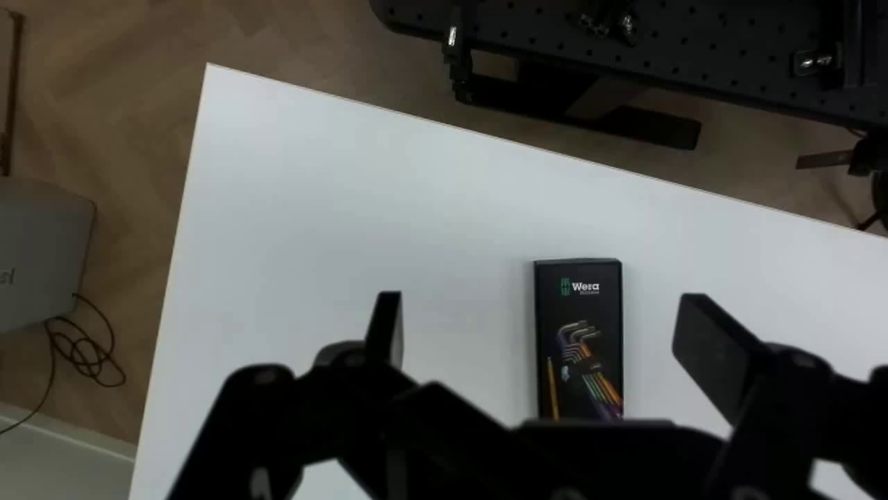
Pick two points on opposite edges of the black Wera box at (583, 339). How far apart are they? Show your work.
True size ≈ 10.0 cm
Endpoints: (534, 340), (623, 339)
Size in the image = √((623 - 534)² + (340 - 339)²) = 89 px
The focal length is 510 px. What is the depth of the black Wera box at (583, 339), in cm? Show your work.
Depth = focal length · true size / size in the image = 510 · 10.0 / 89 = 57.3 cm
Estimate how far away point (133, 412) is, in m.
1.497
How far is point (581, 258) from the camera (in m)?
0.600
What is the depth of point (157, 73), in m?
1.360
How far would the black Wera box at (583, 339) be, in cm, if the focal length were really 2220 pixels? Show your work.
Depth = focal length · true size / size in the image = 2220 · 10.0 / 89 = 249.4 cm
